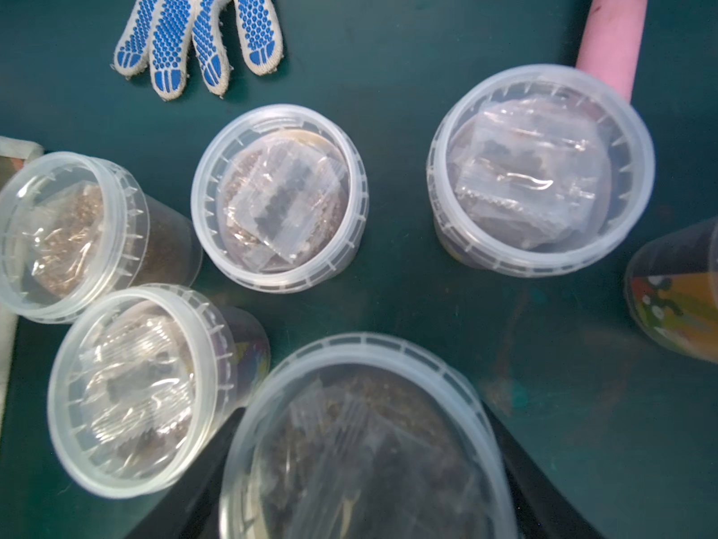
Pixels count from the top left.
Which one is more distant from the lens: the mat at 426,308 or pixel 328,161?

mat at 426,308

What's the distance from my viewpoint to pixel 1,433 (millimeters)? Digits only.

177

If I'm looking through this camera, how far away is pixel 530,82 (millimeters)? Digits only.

113

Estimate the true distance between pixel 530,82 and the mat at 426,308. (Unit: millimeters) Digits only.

101

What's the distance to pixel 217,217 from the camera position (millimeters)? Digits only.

121

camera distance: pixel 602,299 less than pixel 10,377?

Yes

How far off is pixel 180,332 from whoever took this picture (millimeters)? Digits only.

110

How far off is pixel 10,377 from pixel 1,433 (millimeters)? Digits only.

30

